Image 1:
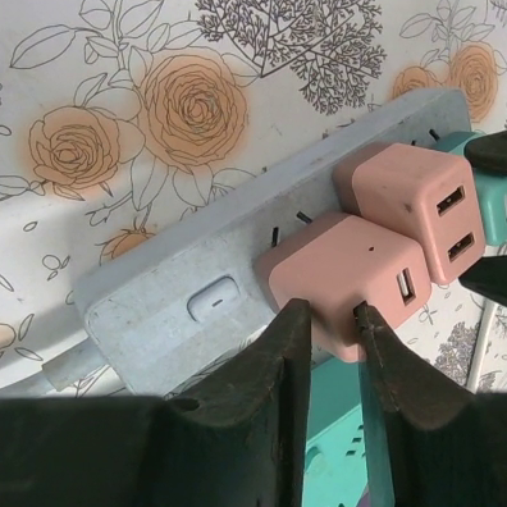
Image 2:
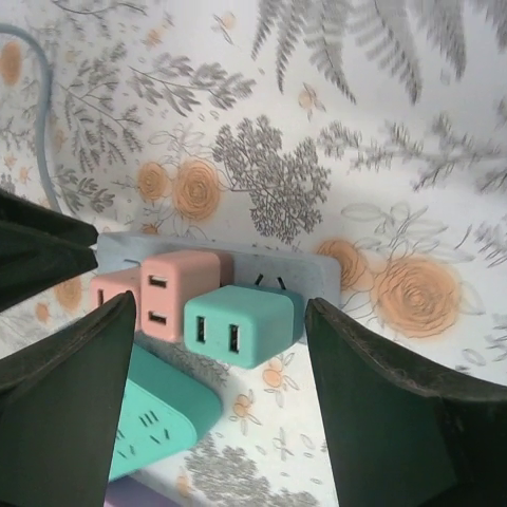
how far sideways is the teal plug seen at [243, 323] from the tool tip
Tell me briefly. Roughly 0.4 in to the right.
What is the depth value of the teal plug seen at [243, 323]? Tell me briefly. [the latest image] Its depth is about 6.8 in.
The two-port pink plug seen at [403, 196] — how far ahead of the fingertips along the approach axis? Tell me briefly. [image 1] 1.2 in along the approach axis.
